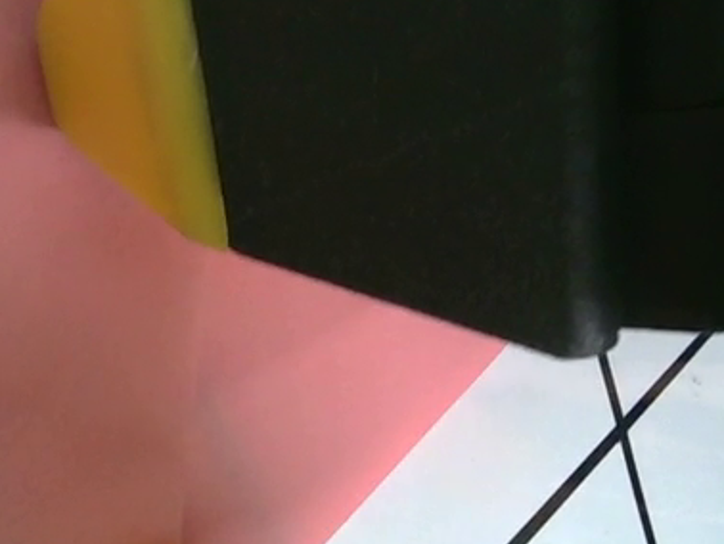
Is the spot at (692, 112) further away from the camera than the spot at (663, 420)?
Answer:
no
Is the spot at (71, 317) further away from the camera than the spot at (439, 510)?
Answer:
no
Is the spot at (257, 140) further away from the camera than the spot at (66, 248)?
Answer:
no
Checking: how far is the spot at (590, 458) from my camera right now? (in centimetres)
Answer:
The spot at (590, 458) sits about 17.3cm away.
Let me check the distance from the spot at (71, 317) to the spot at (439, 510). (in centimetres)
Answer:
approx 7.7cm
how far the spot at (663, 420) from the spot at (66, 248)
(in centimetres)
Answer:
Estimated: 16.1cm.
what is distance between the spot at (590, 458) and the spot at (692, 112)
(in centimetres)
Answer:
I get 12.8cm.
